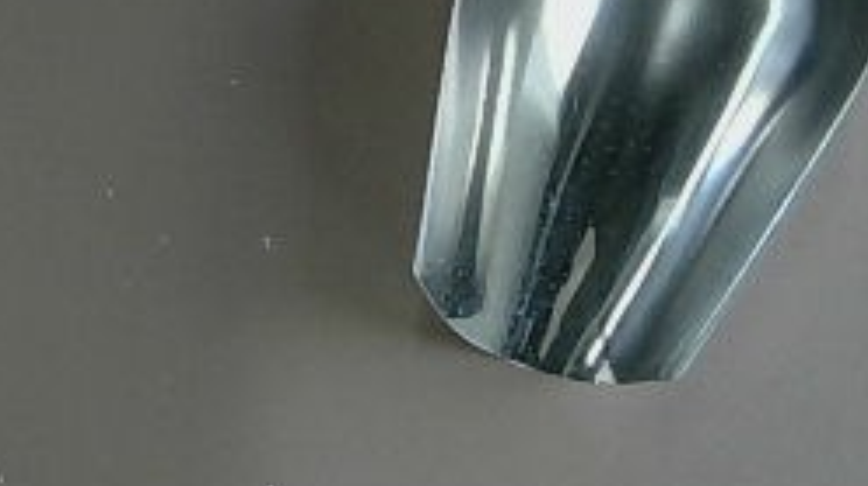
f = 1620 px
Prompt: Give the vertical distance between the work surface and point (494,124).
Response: approx. 0.9 inches

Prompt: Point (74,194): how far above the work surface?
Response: approx. 0.0 inches

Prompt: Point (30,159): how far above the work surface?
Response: approx. 0.0 inches

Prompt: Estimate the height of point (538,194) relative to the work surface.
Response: approx. 0.8 inches

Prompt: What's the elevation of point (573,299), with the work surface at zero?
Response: approx. 0.7 inches

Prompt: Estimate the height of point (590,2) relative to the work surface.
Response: approx. 0.9 inches

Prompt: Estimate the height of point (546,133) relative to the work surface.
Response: approx. 0.9 inches

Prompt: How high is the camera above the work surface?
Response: approx. 16.6 inches

